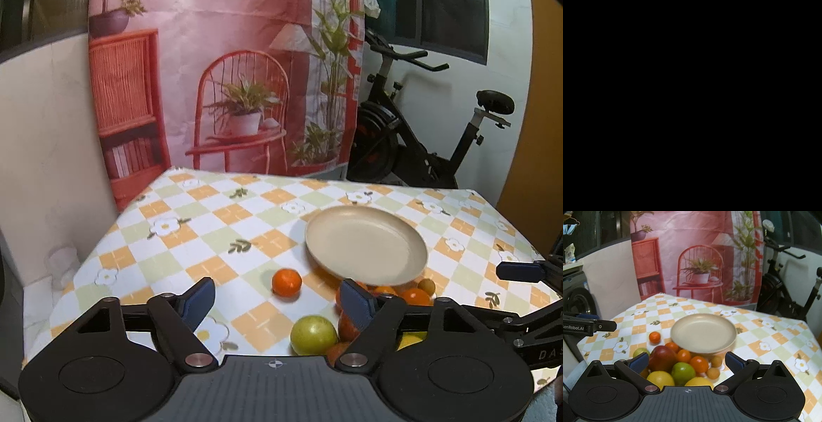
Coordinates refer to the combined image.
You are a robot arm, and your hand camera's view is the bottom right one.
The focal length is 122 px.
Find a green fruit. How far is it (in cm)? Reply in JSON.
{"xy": [683, 371], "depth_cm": 21.9}
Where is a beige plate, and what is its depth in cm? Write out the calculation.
Position in the image: (703, 333)
Edge pixels: (670, 333), (737, 333)
Size in the image = 737 − 670 = 67 px
Real size ≈ 19.3 cm
Distance from the camera = focal length × real size ÷ size in the image = 122 × 19.3 ÷ 67 = 35.1 cm
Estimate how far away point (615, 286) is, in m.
1.086
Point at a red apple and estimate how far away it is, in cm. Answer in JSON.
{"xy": [662, 358], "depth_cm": 22.8}
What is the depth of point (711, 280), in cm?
100.5
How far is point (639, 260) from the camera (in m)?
0.775
